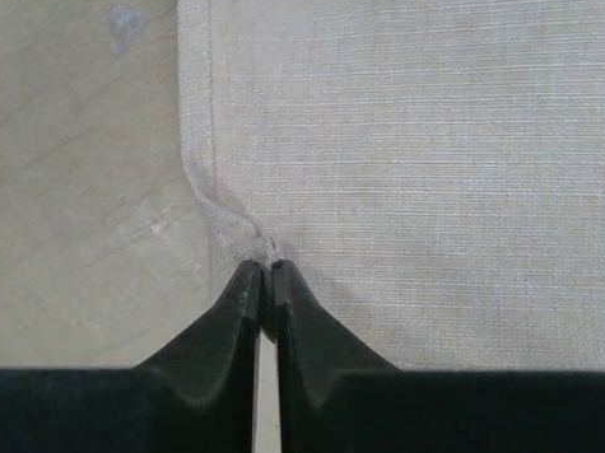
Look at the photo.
Looking through the camera, the spot at pixel (336, 299) is about 7.1 inches away.
distance from the spot at pixel (259, 54) to the hemmed cloth seen at (512, 130) is roughly 3.2 inches
In camera coordinates, the hemmed cloth seen at (512, 130) has a depth of 6.6 inches.
